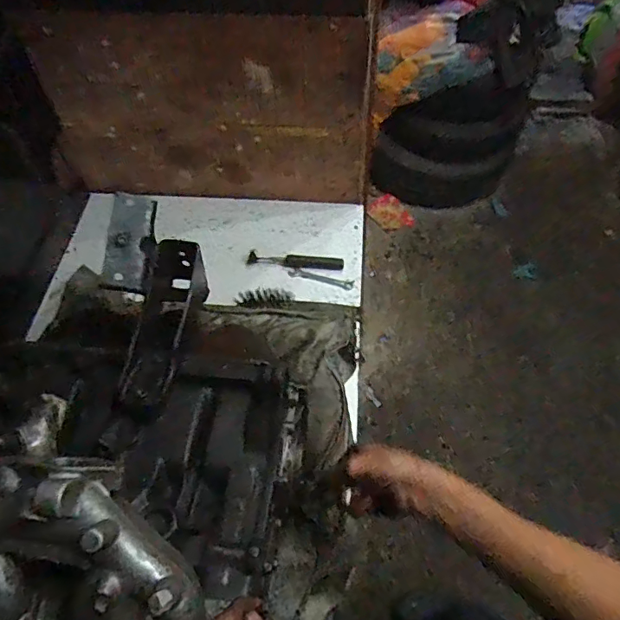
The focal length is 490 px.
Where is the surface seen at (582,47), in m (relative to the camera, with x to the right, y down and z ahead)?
(1.227, -1.184, 2.208)

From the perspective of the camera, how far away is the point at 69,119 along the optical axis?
84.0cm

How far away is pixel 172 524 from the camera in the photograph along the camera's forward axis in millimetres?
455

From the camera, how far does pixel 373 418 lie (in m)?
1.400

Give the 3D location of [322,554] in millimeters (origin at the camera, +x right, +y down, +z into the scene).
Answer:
(16, 308, 617)

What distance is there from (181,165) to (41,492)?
72.1 centimetres

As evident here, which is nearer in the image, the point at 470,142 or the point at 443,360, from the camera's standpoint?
the point at 443,360

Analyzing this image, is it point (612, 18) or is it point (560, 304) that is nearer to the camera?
point (560, 304)

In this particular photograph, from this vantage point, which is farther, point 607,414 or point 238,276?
point 607,414

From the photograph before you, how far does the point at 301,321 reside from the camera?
738 mm

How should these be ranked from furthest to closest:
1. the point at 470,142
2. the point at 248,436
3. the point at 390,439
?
the point at 470,142 > the point at 390,439 > the point at 248,436

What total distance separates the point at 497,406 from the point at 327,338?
3.039 ft

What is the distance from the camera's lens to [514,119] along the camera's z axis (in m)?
1.729

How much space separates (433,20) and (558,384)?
1174mm

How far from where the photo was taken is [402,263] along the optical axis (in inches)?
66.66

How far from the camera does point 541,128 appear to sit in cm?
218.4

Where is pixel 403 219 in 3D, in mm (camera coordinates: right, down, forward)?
(350, -340, 1842)

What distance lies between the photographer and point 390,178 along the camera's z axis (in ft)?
5.891

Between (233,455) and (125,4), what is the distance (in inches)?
25.66

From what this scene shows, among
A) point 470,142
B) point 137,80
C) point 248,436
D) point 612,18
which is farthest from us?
point 612,18

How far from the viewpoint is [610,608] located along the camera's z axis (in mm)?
366

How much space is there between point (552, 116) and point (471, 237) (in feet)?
2.576

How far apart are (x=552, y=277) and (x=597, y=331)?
22.9 centimetres
